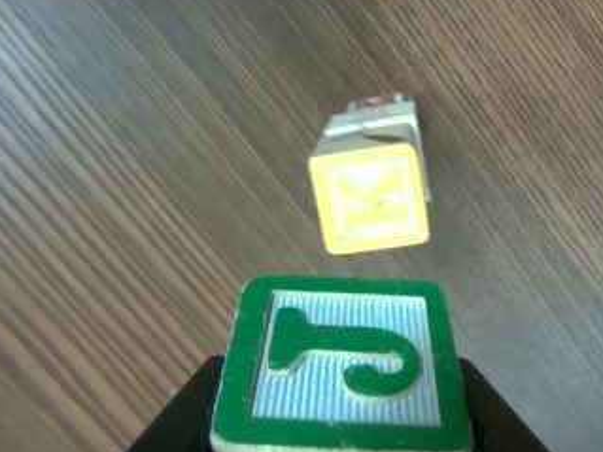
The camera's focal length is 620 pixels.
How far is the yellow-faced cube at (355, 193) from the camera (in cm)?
17.5
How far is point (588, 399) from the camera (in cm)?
28.4
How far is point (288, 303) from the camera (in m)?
0.088
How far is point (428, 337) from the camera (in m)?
0.083
